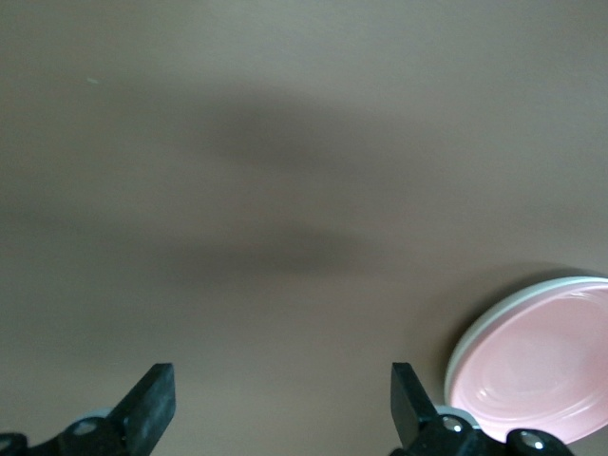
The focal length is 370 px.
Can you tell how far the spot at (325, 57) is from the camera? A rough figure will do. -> Estimated at 22cm.
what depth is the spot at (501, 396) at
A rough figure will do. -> The depth is 35cm.
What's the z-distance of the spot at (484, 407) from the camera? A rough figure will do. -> Somewhere near 35cm.
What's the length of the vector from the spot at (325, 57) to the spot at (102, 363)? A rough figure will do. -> approx 29cm
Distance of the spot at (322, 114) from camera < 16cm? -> no
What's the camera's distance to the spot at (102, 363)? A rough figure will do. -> Looks like 30cm.
